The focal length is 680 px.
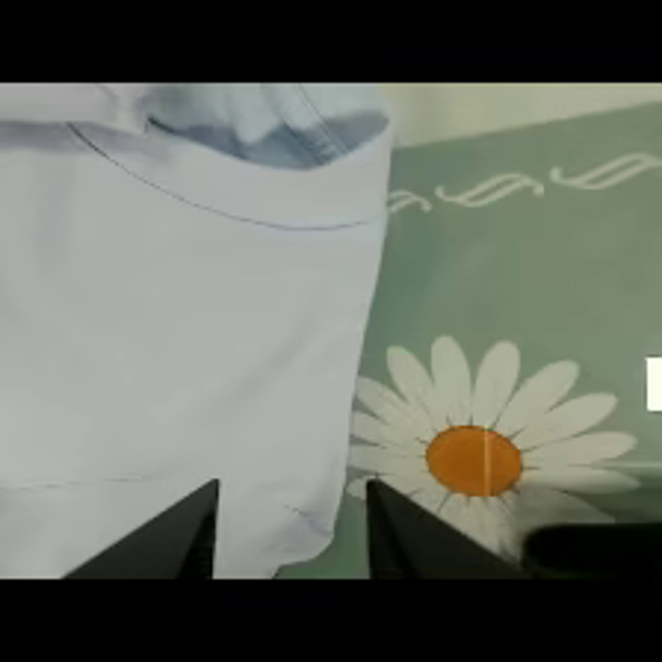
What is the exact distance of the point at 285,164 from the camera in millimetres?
238

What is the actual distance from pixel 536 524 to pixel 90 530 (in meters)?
0.257

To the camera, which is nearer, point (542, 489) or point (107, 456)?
point (542, 489)

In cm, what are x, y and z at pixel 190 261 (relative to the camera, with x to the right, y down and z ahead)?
(-3.9, -4.4, 27.4)

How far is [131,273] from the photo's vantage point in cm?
28.6

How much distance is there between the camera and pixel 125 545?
0.480ft

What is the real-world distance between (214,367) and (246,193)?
0.086 metres

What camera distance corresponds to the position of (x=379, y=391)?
0.281m

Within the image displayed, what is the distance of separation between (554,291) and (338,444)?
0.116 m

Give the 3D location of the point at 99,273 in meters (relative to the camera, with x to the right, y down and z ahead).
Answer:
(-0.081, -0.042, 0.292)

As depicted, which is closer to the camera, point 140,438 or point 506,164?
point 506,164

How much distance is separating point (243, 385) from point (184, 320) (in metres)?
0.039

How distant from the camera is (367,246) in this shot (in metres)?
0.246

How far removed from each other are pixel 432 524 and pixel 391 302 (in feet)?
0.373

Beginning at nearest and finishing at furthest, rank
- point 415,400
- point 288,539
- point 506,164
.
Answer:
point 506,164 < point 415,400 < point 288,539

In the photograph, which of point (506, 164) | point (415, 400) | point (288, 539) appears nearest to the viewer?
point (506, 164)

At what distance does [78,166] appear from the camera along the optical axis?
0.866ft

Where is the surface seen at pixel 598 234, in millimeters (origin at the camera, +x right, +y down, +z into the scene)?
(100, -44, 220)

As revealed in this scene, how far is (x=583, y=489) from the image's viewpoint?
0.276m

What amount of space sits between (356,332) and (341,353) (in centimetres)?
1.2

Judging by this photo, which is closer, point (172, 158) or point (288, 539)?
point (172, 158)

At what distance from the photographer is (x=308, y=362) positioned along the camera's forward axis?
284 mm

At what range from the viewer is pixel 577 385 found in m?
0.251
